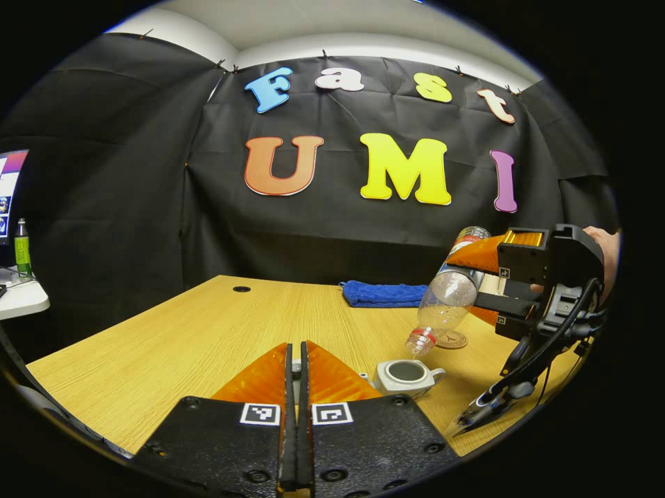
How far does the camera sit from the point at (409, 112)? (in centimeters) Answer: 71.4 centimeters.
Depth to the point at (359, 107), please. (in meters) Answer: Roughly 0.741 meters from the viewpoint.
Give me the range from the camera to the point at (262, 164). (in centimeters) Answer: Roughly 76.5 centimeters from the viewpoint.
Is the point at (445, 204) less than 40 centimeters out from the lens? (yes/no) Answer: No.
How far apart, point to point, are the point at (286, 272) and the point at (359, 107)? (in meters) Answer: 0.818 meters or so.
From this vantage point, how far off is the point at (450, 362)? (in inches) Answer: I'd say 10.6 inches.
